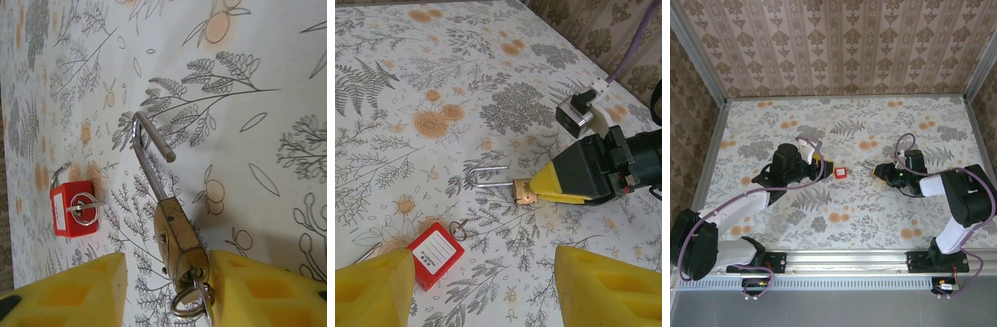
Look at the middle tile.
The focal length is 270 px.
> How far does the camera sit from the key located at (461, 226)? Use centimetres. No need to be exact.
26 centimetres
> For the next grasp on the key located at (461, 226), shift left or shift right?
left
